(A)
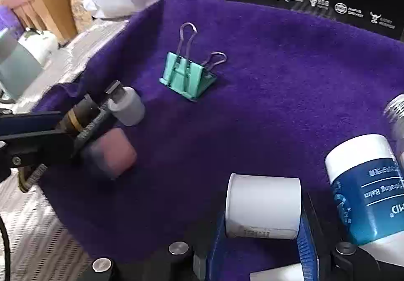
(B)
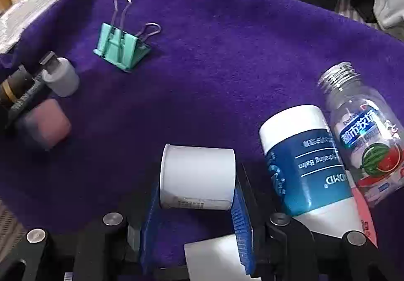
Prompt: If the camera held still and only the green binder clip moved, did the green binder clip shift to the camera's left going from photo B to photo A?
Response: no

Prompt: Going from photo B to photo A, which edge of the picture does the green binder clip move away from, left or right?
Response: left

